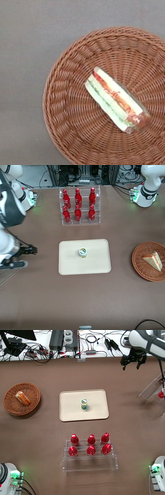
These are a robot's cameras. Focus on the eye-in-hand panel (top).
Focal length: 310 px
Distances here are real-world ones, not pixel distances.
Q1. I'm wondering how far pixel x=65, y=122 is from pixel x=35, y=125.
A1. 7.3 centimetres

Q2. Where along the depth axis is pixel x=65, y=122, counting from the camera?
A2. 59.7 centimetres

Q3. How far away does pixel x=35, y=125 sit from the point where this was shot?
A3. 63.6 centimetres

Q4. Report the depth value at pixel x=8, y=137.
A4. 64.2 centimetres

